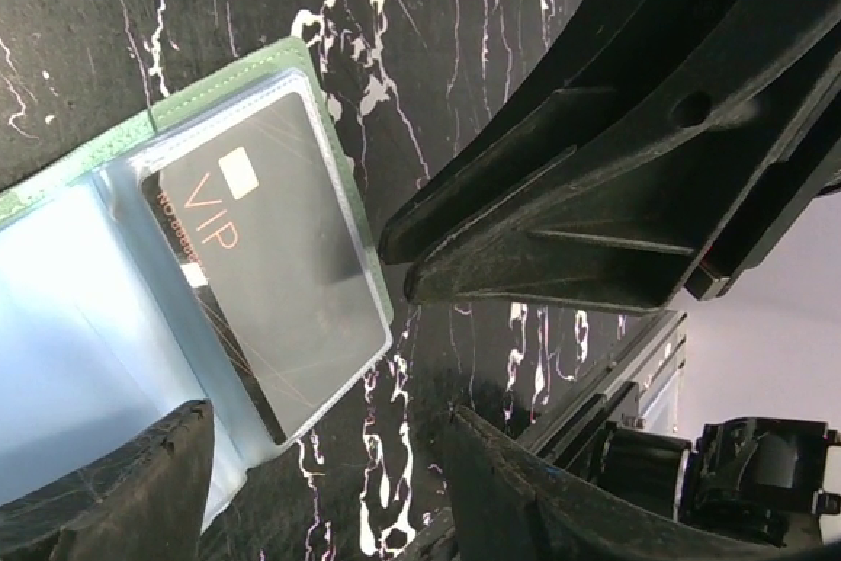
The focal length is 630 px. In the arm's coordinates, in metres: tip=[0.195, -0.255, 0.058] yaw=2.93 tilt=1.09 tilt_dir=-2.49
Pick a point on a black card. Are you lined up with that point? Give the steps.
Black card: pixel (241, 199)
Going straight down, the gripper lands at: (233, 399)
Offset right in the picture ≈ 0.001 m
Offset up in the picture ≈ 0.052 m
Picture right, in the arm's axes = (cos(yaw), sin(yaw)) = (cos(2.93), sin(2.93)) = (-0.978, 0.210)
Picture up, in the arm's axes = (-sin(yaw), cos(yaw)) = (-0.210, -0.978)
Move = offset right × picture right + offset up × picture up = 0.001 × (-0.978, 0.210) + 0.052 × (-0.210, -0.978) = (-0.012, -0.051) m
Target = tip + move = (0.195, -0.255) + (-0.012, -0.051) = (0.183, -0.306) m
Distance to move = √((-0.012)² + (-0.051)²) = 0.052 m
Lined up (within 0.02 m)? 0.052 ≥ 0.02, so no
